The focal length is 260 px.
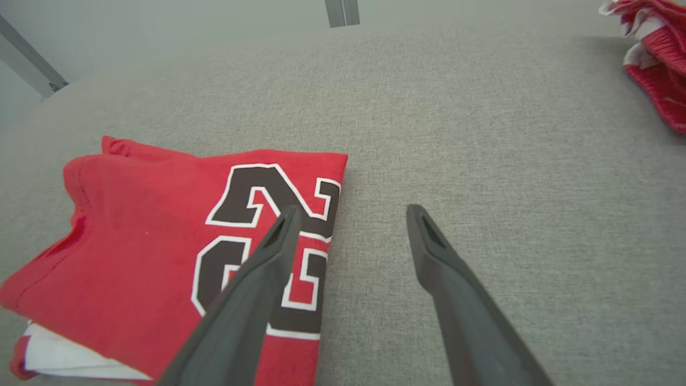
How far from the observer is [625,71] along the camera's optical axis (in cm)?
21.4

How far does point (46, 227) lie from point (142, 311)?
18.4cm

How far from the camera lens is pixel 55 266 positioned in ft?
0.563

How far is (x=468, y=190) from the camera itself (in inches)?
6.78

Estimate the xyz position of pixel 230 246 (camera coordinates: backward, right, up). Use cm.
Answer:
(-14.1, -5.9, -3.0)

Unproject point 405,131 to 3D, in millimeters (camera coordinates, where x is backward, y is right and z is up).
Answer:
(-210, 51, 48)

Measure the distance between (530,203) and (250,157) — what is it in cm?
18.0

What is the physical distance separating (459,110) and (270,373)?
0.713 feet

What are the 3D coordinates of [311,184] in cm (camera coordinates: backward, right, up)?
(-16.3, -1.8, 0.4)

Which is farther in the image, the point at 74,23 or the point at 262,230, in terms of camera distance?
the point at 74,23

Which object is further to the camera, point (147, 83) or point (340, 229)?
point (147, 83)

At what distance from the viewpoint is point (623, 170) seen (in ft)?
0.532

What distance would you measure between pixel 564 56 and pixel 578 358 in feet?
0.841

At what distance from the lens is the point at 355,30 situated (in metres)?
0.346

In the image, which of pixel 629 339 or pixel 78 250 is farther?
pixel 78 250

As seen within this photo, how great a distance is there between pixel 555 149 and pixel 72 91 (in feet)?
2.122

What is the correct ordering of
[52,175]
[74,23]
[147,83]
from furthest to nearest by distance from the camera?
[74,23] > [147,83] > [52,175]

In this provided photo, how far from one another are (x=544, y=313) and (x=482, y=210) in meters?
0.062

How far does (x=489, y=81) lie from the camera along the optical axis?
229mm

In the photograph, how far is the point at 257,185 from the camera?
160mm

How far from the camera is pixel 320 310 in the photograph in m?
0.134

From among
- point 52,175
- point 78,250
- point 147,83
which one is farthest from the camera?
point 147,83

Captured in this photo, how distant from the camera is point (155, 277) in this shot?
0.490 feet
